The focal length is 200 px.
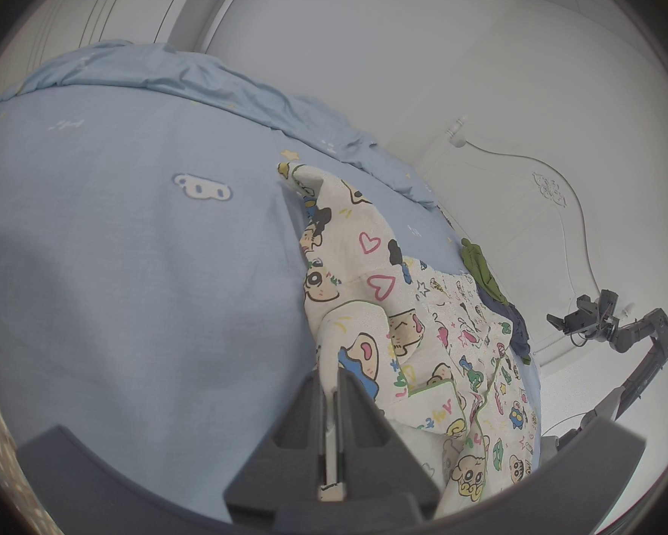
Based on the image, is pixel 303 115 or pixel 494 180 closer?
pixel 303 115

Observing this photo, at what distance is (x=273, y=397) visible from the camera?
0.279ft

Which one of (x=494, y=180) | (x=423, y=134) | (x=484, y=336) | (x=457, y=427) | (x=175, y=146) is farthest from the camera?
(x=423, y=134)

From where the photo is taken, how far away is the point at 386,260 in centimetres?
15.2

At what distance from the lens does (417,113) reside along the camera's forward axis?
1283 mm

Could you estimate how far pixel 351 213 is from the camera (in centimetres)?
15.8

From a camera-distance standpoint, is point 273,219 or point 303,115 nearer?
point 273,219

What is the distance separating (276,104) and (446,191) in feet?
3.627

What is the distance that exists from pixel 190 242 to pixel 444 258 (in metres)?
0.510

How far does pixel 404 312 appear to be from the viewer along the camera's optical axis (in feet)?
0.447

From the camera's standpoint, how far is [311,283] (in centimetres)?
13.0

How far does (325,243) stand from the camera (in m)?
0.156

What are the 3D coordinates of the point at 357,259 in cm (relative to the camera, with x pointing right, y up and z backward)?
(1.8, 0.6, -15.1)

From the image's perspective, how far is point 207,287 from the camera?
0.099m

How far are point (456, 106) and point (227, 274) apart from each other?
1.723 metres

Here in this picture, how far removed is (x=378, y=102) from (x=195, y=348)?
179.6cm

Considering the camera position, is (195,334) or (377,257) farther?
(377,257)

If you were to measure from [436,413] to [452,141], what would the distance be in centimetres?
148.8

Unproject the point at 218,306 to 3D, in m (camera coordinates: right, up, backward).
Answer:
(-0.064, -0.021, -0.097)

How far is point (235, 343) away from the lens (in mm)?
91

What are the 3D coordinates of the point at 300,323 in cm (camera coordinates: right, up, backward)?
(-2.2, -3.6, -12.1)

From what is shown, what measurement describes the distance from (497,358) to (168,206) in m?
0.528

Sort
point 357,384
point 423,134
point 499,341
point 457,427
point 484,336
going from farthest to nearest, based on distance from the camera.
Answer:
point 423,134, point 499,341, point 484,336, point 457,427, point 357,384
